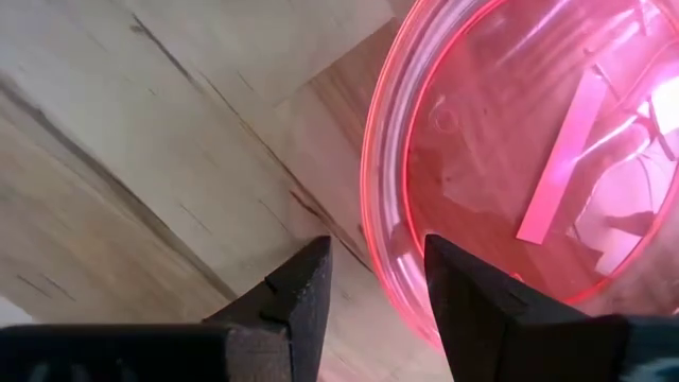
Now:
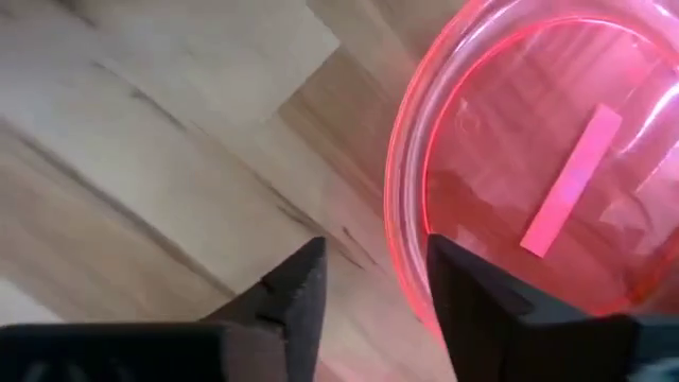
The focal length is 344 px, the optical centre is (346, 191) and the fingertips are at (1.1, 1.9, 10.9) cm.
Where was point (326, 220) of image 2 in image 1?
[341, 215]
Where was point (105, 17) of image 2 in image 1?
out of view
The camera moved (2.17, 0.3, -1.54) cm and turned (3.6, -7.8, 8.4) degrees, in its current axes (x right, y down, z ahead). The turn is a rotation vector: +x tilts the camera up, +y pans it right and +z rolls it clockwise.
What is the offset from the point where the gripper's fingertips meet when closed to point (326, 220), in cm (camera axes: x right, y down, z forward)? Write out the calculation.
Match in image 1: (341, 215)
Lens distortion: small
Without the rotation = (341, 215) rotated by (-3.6, 7.8, -8.4) degrees = (393, 234)
Parallax in x = 393 - 326 = 67 px
Pixels from centre = 393 - 346 = 47 px
Depth = (focal length * move right - pixels from centre * move ahead) / parallax = (344 * 2.17 - 47 * (-1.54)) / 67 = (746.48 - (-72.38)) / 67 = 818.86 / 67 = 12.2 cm
Right of the camera = (x - centre x) * depth / focal length = (326 - 346) * 12.2 / 344 = -0.7 cm
Down from the camera = (y - centre y) * depth / focal length = (220 - 191) * 12.2 / 344 = 1.0 cm
Offset = (right, down, depth) - fingertips = (-0.7, 1.0, 12.2) - (1.1, 1.9, 10.9) = (-1.8, -0.9, 1.3) cm
If I closed now, would that point be between the fingertips? maybe
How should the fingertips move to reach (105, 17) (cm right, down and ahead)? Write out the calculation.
Match in image 1: out of view, so can't triangulate
Depth by eye ≈ 10.3 cm
Right of the camera = (x - centre x) * depth / focal length = (105 - 346) * 10.3 / 344 = -7.2 cm
Down from the camera = (y - centre y) * depth / focal length = (17 - 191) * 10.3 / 344 = -5.2 cm
Offset = (right, down, depth) - fingertips = (-7.2, -5.2, 10.3) - (1.1, 1.9, 10.9) = (-8.3, -7.1, -0.6) cm
If I closed now, would that point be between the fingertips? no
